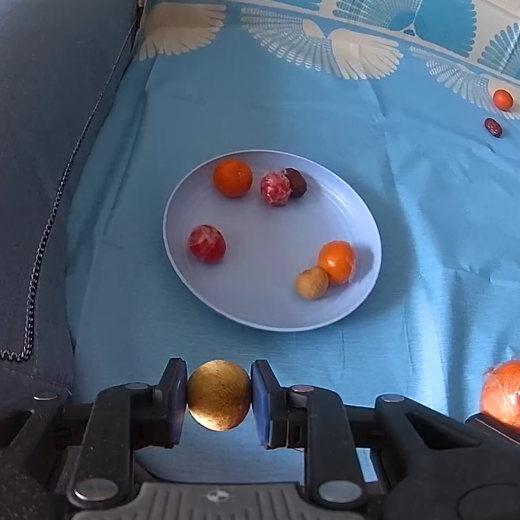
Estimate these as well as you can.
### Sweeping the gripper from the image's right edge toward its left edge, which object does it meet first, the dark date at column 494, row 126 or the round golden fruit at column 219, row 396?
the dark date

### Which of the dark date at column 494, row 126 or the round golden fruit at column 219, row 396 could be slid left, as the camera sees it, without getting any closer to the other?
the round golden fruit

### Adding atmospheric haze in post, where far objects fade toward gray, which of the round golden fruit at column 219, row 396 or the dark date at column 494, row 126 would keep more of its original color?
the round golden fruit

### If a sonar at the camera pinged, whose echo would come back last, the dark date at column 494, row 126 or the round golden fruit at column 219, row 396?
the dark date

